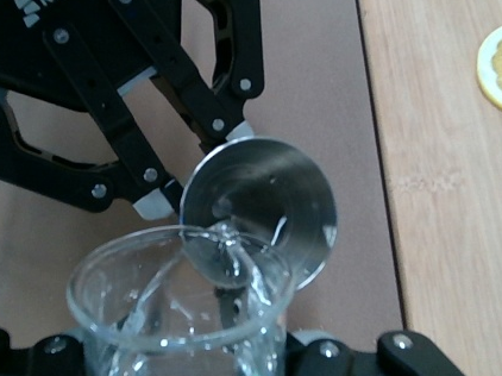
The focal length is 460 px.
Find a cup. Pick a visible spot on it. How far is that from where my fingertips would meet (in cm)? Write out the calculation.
Where the fingertips would meet: pixel (204, 306), depth ≈ 16.4 cm
Cup: pixel (180, 306), depth ≈ 13.2 cm
Ahead = object depth − fingertip depth = 13.2 − 16.4 = -3.2 cm
Right of the fingertips ≈ -0.5 cm
Down from the fingertips ≈ -1.2 cm
Total distance = √(ahead² + right² + down²) = √((-3.2)² + (-0.5)² + (-1.2)²) = 3.5 cm
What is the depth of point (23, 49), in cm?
14.7
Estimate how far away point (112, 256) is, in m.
0.135
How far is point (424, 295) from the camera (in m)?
0.205
